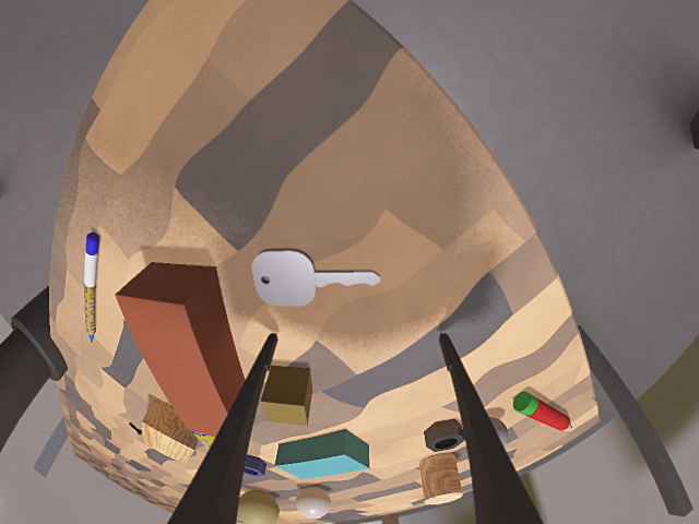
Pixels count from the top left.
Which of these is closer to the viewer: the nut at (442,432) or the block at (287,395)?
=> the block
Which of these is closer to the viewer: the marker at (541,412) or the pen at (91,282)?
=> the pen
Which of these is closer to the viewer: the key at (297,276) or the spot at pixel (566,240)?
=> the key at (297,276)
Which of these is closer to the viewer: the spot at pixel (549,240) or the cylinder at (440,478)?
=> the cylinder at (440,478)
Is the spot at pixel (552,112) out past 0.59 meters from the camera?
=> yes
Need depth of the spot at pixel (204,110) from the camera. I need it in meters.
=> 0.085 meters
